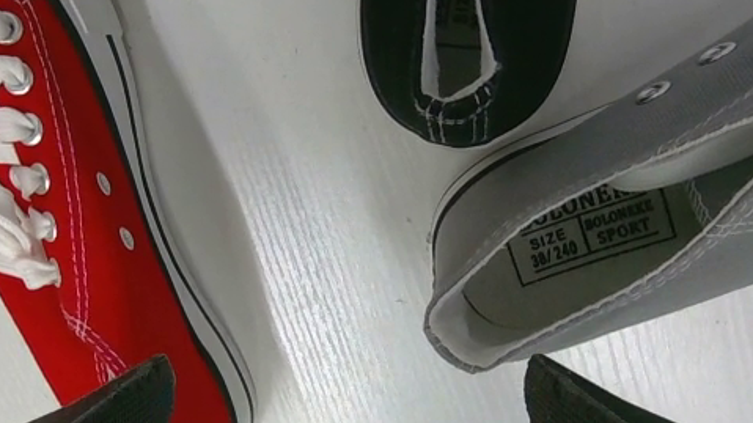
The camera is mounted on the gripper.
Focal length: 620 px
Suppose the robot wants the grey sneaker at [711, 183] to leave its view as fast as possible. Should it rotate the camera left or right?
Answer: left
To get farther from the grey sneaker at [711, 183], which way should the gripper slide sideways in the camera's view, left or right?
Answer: left
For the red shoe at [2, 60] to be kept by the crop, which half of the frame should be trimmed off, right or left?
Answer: right
